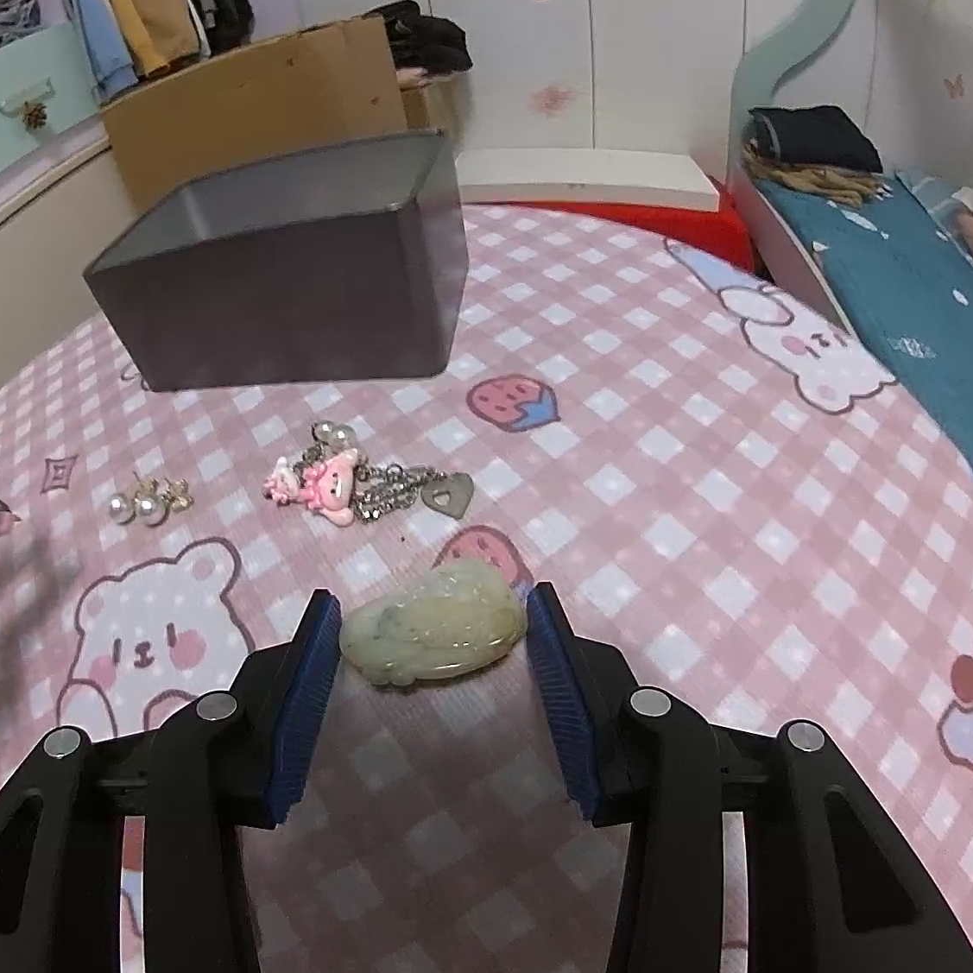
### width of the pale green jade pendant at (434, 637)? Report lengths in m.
about 0.026 meters

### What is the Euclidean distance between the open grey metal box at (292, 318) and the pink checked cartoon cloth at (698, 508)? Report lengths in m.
about 0.149 meters

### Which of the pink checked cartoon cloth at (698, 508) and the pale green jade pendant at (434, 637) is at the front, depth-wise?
the pale green jade pendant

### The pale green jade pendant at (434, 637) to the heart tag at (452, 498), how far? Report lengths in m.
about 0.050 meters

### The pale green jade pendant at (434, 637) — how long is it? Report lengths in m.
about 0.042 meters

